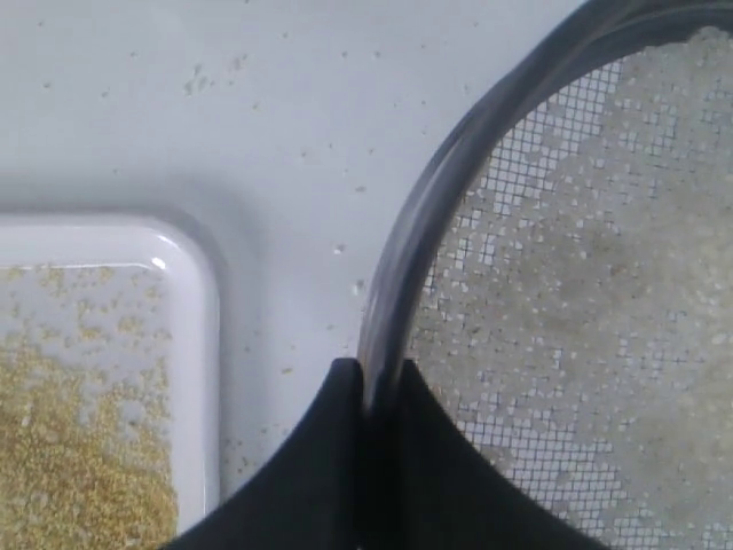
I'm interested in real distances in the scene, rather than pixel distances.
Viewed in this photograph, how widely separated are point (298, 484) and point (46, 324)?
17.7 cm

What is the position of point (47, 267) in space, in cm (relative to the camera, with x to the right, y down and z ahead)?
(-11.9, 0.7, 21.3)

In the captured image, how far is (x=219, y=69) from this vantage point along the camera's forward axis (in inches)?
9.01

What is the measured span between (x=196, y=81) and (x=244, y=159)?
0.120 feet

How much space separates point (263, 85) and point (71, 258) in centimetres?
10.0

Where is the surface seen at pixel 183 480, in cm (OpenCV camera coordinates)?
(-6.7, 8.6, 21.2)

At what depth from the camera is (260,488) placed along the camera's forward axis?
0.072 metres

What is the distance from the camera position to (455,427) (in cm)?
8.8

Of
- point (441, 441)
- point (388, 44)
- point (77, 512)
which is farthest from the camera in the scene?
point (388, 44)

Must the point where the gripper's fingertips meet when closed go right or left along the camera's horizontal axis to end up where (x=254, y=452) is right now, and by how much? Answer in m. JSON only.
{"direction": "left", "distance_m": 0.044}

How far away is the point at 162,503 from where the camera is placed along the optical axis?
21.0 cm

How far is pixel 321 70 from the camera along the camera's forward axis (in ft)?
0.774

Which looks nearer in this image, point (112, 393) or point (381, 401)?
point (381, 401)

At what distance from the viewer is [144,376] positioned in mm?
215

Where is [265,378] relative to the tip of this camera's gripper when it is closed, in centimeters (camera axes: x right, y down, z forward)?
(-4.1, 1.9, 10.4)

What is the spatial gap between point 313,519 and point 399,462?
0.065ft

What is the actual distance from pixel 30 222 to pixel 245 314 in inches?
3.35

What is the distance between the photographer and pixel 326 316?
0.228 m

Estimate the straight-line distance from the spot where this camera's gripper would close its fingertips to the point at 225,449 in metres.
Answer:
0.121

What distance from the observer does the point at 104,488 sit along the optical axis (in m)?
0.207

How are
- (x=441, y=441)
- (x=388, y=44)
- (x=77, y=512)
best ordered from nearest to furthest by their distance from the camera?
1. (x=441, y=441)
2. (x=77, y=512)
3. (x=388, y=44)

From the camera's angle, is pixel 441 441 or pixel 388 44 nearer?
pixel 441 441

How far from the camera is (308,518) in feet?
0.211

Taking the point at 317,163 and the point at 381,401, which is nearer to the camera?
the point at 381,401

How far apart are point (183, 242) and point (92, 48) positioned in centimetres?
8.6

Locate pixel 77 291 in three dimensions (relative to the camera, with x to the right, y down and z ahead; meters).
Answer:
(-0.108, 0.016, 0.214)

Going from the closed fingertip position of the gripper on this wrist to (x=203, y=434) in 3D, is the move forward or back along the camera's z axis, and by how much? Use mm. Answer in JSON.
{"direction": "forward", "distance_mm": 95}
